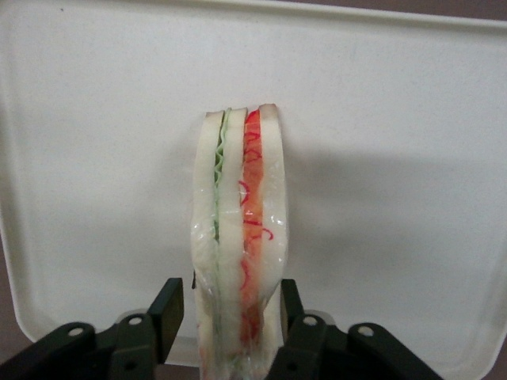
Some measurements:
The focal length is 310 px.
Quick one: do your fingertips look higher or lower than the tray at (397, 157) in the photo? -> lower
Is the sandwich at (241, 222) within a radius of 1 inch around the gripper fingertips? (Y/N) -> N
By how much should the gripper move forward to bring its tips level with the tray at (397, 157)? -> 5.2 centimetres
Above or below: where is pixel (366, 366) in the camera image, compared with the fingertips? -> below
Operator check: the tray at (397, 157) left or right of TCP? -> right
